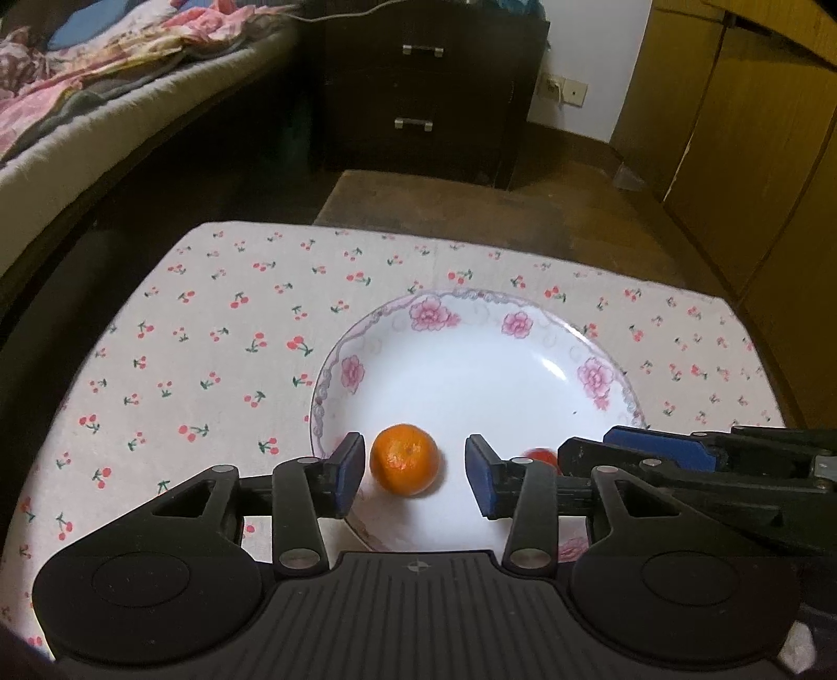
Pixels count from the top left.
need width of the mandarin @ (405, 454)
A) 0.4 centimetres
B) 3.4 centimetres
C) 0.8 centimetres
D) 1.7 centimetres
B
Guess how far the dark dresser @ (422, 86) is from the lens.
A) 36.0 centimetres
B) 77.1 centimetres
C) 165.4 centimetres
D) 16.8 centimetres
B
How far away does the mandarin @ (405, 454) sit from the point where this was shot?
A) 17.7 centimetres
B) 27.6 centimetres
A
